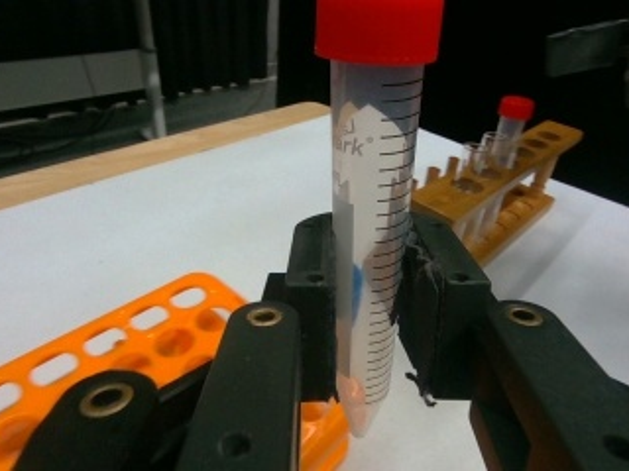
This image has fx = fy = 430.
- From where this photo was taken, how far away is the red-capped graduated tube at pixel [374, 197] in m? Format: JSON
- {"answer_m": 0.076}
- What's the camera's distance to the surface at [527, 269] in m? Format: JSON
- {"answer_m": 0.350}
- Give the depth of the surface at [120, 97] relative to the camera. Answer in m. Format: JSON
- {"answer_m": 2.084}
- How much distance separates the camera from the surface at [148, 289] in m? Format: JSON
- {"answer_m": 0.298}
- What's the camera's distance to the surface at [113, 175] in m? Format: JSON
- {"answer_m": 0.455}
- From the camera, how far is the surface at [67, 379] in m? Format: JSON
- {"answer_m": 0.184}
